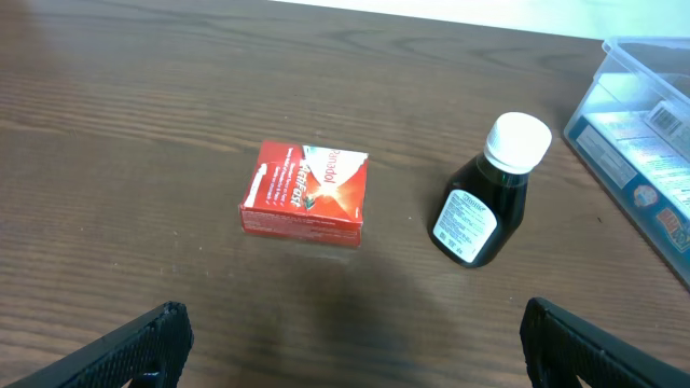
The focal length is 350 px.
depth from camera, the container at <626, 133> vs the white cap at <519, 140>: farther
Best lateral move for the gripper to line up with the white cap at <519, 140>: right.
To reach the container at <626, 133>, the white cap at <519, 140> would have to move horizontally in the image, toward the right.
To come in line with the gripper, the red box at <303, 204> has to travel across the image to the right.
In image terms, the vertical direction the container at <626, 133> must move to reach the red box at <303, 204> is down.
